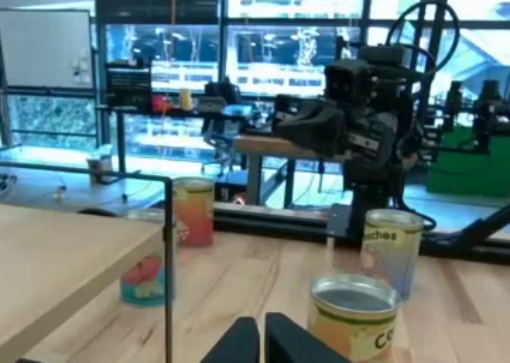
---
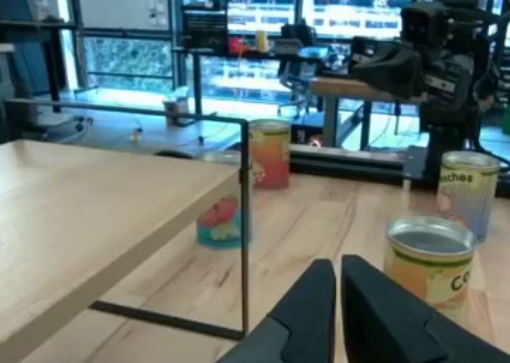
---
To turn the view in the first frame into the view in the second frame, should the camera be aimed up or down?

Down

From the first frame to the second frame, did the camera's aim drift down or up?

Down

